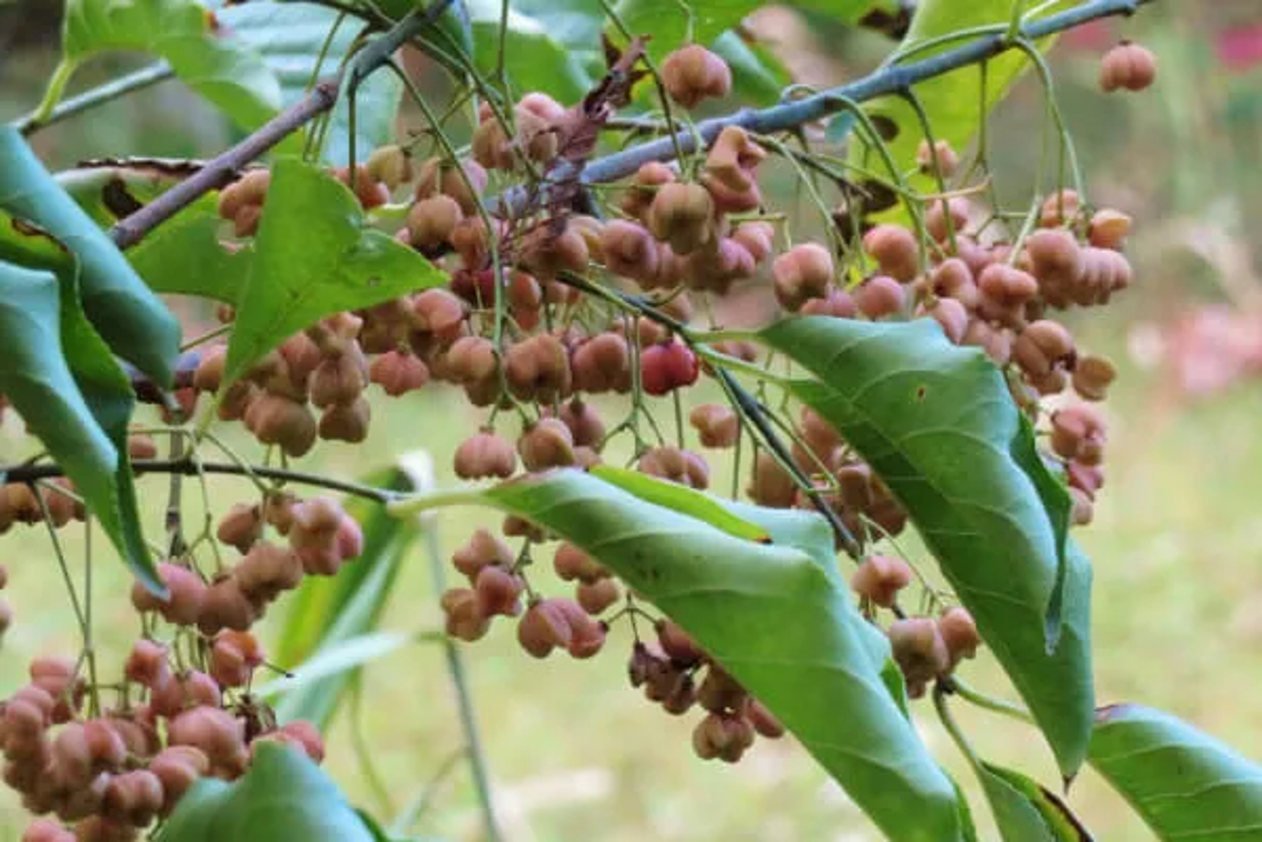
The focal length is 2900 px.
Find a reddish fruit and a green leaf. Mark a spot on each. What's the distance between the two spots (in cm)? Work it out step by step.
Reddish fruit: at (213, 737), depth ≈ 43.1 cm
Green leaf: at (966, 493), depth ≈ 42.5 cm
Offset in the image plane ≈ 11.7 cm
Depth offset = 43.1 - 42.5 = 0.6 cm
Distance = √(offset in the image plane² + depth offset²) = √(11.7² + 0.6²) = 11.7 cm
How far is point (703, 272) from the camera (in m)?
0.461
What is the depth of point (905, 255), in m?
0.503
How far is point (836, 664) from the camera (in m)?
0.383
